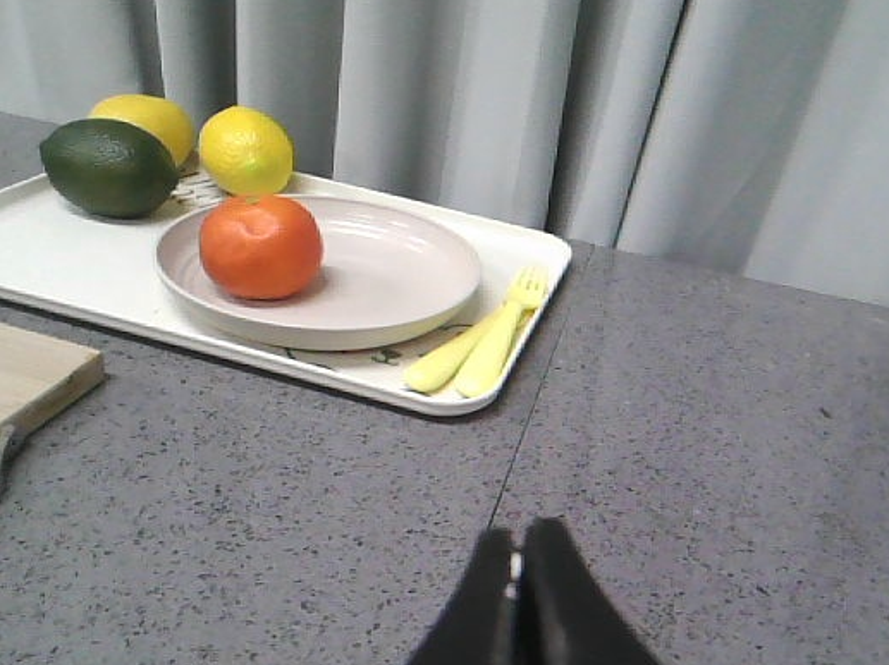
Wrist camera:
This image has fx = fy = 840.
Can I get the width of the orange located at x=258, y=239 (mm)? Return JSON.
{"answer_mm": 70}
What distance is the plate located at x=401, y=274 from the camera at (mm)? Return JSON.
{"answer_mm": 592}
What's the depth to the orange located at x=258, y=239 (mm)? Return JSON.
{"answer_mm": 494}
